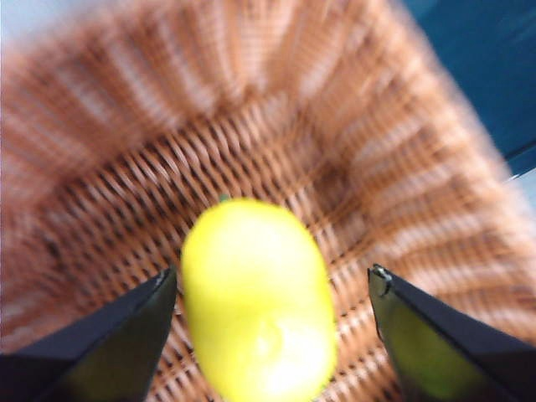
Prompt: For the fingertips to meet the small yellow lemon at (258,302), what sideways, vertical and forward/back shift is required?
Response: left by 0.01 m / down by 0.00 m / back by 0.01 m

